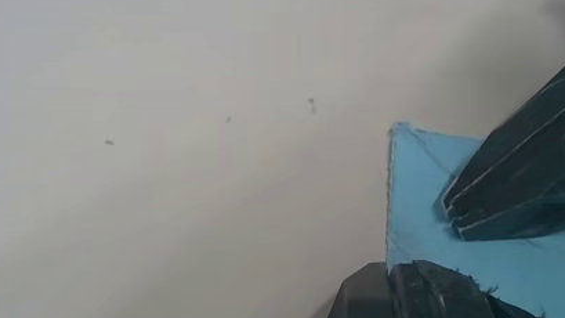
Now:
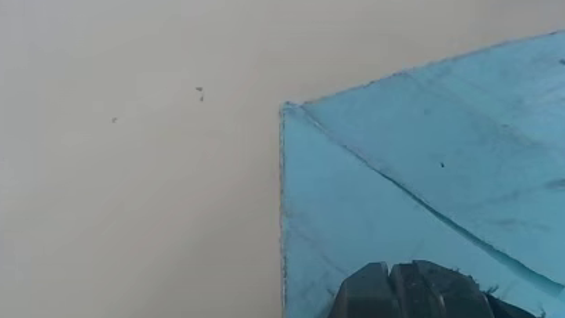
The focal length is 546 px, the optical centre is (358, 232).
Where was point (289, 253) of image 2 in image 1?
hidden
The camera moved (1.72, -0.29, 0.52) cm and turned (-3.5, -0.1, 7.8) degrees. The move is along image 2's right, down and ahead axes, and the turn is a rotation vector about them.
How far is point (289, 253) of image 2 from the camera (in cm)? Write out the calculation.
Same point in image 1: hidden, so can't triangulate
Estimated depth ≈ 10.2 cm
